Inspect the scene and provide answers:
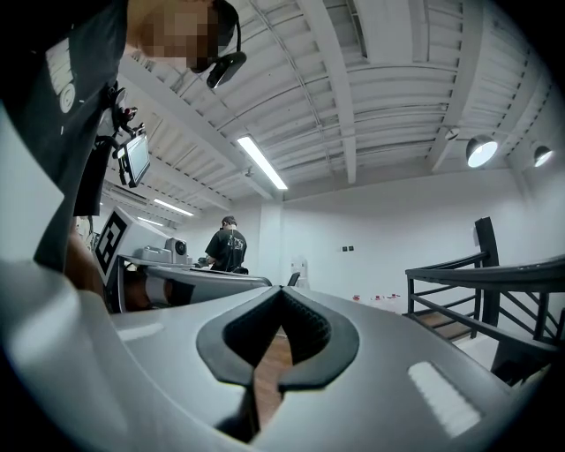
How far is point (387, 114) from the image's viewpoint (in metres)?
1.32

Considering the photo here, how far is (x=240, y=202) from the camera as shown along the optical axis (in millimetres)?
3887

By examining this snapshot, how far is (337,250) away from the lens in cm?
241.7

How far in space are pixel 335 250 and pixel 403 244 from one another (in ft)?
4.16

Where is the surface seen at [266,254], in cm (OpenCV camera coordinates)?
(-30.4, 78.0, 286.5)

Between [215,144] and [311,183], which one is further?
[311,183]

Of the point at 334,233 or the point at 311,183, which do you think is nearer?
the point at 334,233

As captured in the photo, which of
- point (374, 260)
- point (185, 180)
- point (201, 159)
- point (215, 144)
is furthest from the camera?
point (185, 180)

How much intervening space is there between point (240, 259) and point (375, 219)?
7.957 ft

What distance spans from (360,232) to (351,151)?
1.45 meters

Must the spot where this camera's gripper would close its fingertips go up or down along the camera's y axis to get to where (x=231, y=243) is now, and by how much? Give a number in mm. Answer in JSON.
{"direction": "down", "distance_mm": 221}

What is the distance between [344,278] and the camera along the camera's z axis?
2.21m

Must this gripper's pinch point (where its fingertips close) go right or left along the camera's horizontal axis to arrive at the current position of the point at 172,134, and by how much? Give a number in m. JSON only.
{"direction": "left", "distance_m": 1.812}

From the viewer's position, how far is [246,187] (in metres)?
3.40

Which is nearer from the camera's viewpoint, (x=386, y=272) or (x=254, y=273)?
(x=386, y=272)

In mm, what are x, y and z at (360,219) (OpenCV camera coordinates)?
(1550, 8, 2358)

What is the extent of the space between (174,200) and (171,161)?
6.934 ft

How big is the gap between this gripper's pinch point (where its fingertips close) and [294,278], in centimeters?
210.2

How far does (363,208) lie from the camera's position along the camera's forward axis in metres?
2.38

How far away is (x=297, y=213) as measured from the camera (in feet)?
9.84

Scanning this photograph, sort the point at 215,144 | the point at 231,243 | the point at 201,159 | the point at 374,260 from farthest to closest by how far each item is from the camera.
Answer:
the point at 201,159 → the point at 374,260 → the point at 215,144 → the point at 231,243

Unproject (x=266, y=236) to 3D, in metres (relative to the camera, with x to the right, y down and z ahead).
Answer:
(-0.314, 0.387, 2.995)

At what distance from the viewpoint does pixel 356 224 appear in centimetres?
237.6

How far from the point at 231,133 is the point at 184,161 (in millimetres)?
1349

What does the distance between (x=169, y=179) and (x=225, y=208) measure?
176.1cm

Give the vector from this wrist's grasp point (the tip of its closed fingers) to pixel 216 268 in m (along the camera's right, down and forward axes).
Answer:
(-0.694, 0.499, 1.250)

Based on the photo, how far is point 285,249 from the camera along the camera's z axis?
2892 millimetres
